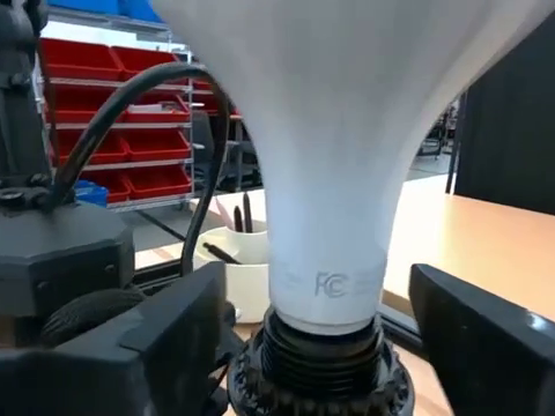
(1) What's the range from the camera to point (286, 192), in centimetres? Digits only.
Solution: 8.1
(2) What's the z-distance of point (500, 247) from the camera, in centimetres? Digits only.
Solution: 72.0
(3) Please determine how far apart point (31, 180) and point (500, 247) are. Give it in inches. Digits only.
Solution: 30.2
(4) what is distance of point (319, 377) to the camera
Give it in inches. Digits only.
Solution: 3.6
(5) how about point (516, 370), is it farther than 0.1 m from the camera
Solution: Nope
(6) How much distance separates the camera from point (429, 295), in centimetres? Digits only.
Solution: 9.4
